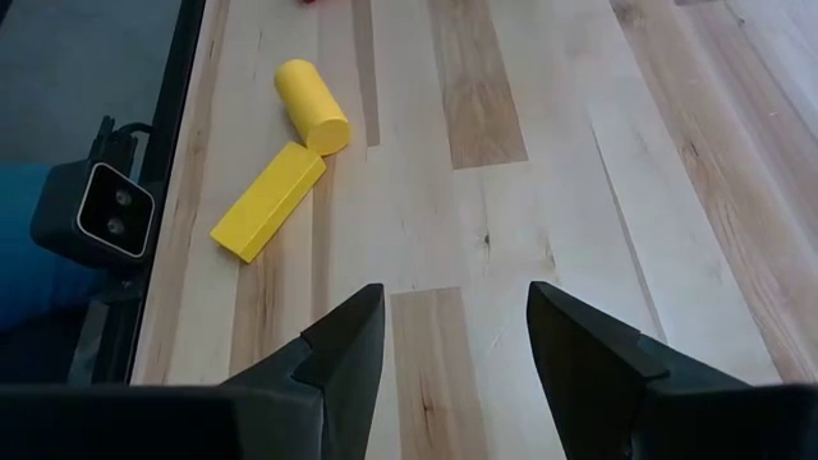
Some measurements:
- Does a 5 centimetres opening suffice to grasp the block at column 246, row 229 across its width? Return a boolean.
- true
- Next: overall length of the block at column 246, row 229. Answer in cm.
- about 7.4 centimetres
